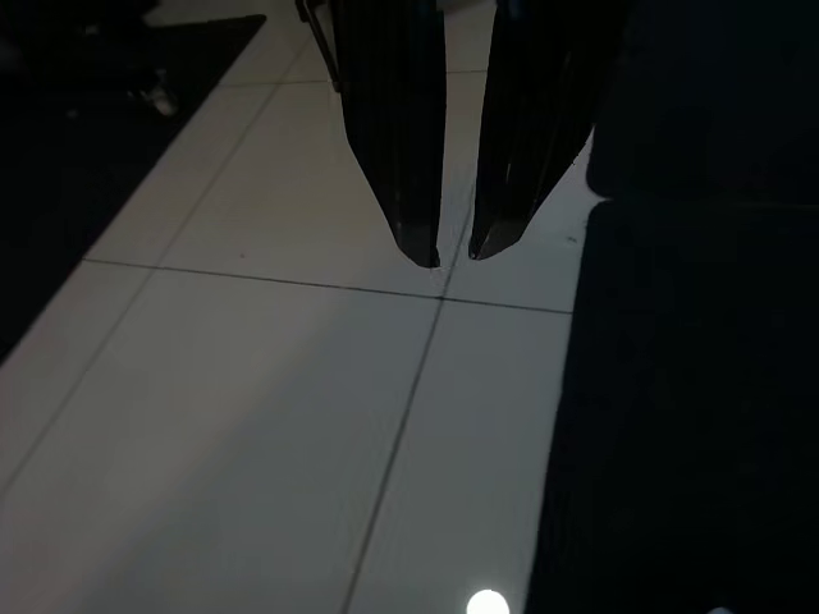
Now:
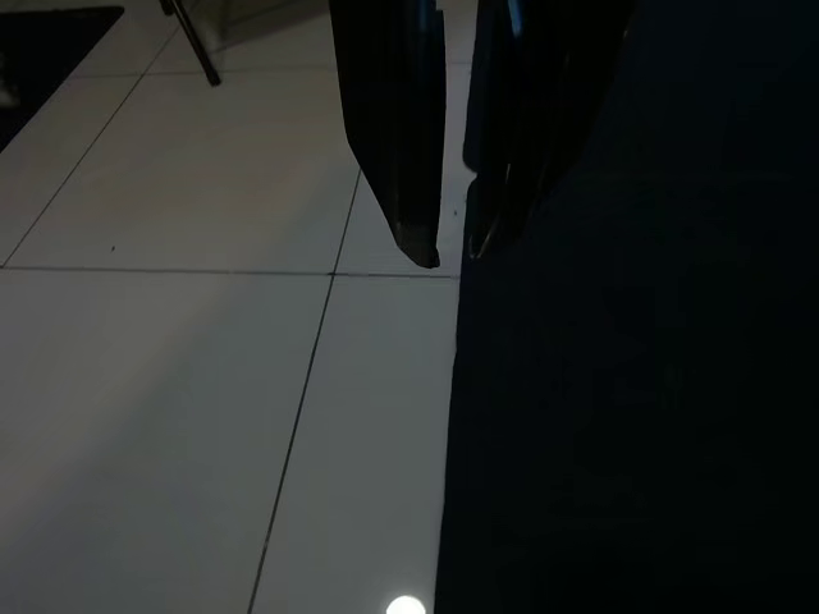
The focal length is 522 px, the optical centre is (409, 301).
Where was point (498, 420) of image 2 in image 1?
[601, 479]
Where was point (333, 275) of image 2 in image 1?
[442, 299]
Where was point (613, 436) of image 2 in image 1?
[734, 520]
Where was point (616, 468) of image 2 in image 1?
[734, 558]
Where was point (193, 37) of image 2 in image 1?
[326, 48]
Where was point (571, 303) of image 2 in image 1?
[697, 357]
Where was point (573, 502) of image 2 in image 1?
[680, 587]
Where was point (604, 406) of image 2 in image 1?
[726, 482]
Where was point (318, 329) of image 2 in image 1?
[423, 353]
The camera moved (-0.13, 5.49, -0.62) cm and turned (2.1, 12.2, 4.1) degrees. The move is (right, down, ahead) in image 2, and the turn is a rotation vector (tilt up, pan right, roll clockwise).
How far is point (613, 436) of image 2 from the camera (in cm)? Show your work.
In image 1: (734, 520)
Lens distortion: small
Without the rotation = (734, 520) rotated by (-2.1, -12.2, -4.1) degrees = (613, 501)
Disparity in y = 501 - 436 = 65 px
Pixels from centre = 501 - 301 = 200 px
Depth = (focal length × move down - pixels from centre × move ahead) / disparity = (522 × 5.49 - 200 × (-0.62)) / 65 = (2865.78 - (-124)) / 65 = 2989.78 / 65 = 46.0 cm
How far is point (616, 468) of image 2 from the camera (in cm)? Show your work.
In image 1: (734, 558)
Lens distortion: small
Without the rotation = (734, 558) rotated by (-2.1, -12.2, -4.1) degrees = (616, 536)
Disparity in y = 536 - 468 = 68 px
Pixels from centre = 536 - 301 = 235 px
Depth = (focal length × move down - pixels from centre × move ahead) / disparity = (522 × 5.49 - 235 × (-0.62)) / 68 = (2865.78 - (-145.7)) / 68 = 3011.48 / 68 = 44.3 cm
